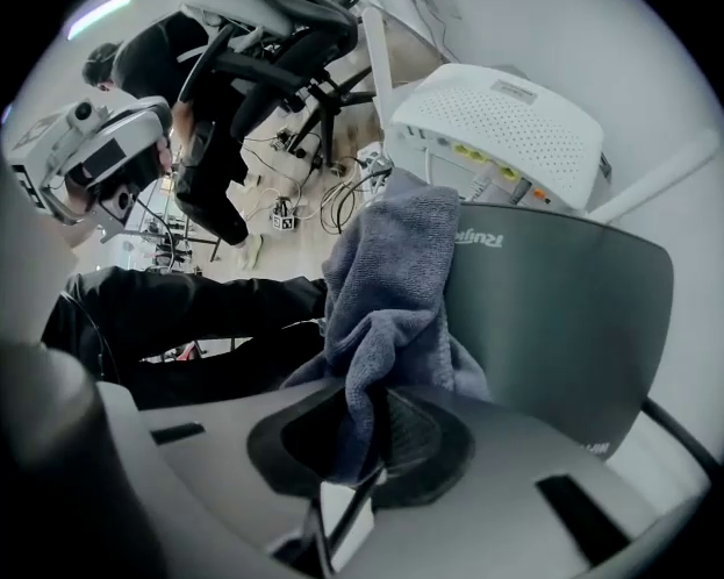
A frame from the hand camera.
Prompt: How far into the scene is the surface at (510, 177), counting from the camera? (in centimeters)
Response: Depth: 9.5 cm.

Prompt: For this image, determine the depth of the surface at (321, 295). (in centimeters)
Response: Close to 56.5 cm.

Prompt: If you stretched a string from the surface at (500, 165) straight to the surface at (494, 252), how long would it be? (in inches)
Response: Estimated: 3.1 in.

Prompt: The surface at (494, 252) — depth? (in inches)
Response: 3.3 in or so.

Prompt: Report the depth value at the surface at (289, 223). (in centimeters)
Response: The depth is 76.0 cm.

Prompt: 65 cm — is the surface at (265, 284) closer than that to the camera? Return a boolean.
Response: true

